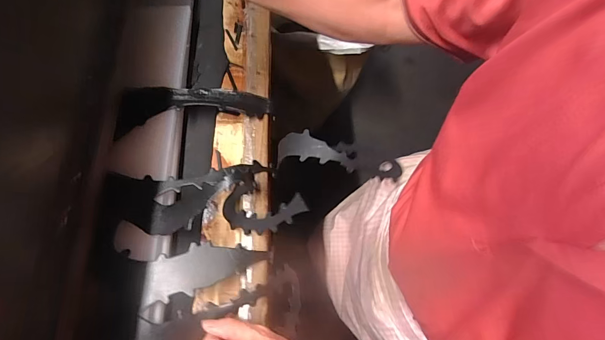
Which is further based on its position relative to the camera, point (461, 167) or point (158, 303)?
point (158, 303)

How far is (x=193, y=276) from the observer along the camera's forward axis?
38.6cm

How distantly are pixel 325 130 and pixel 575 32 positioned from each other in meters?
1.218

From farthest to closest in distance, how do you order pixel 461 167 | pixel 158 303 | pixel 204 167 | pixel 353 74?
pixel 353 74 → pixel 204 167 → pixel 158 303 → pixel 461 167

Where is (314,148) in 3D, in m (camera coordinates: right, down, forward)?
(0.016, -0.029, 0.475)

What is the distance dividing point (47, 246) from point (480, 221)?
0.470 m

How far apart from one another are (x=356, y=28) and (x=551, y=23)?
0.715 feet

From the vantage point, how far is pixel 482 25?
0.306 m

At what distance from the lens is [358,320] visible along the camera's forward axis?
589 millimetres

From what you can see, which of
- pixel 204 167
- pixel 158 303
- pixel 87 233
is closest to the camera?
pixel 158 303

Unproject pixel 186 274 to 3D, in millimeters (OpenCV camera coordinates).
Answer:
(-129, 116, 386)

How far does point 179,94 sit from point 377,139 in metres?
1.144

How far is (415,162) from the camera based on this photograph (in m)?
0.537

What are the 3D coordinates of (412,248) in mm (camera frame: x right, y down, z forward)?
(111, 79, 351)

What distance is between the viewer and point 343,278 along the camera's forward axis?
0.640 m

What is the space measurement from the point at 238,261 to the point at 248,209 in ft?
0.225

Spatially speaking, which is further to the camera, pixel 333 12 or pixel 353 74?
pixel 353 74

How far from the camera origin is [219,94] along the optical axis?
0.486 meters

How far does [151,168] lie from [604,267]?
1.434 ft

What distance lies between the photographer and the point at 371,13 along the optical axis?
0.400 metres

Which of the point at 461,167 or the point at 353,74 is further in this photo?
the point at 353,74

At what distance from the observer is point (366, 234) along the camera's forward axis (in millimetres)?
513

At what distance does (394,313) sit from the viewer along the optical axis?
1.467ft
